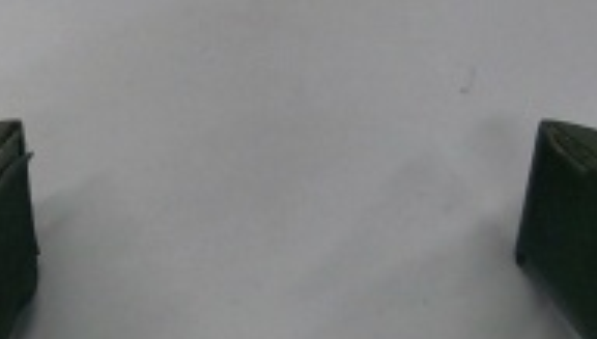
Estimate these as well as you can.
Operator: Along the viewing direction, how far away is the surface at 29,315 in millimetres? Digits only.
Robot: 98
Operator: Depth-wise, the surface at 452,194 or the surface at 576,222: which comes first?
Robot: surface at 576,222
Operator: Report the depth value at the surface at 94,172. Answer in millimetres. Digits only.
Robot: 110
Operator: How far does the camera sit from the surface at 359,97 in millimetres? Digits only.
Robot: 120
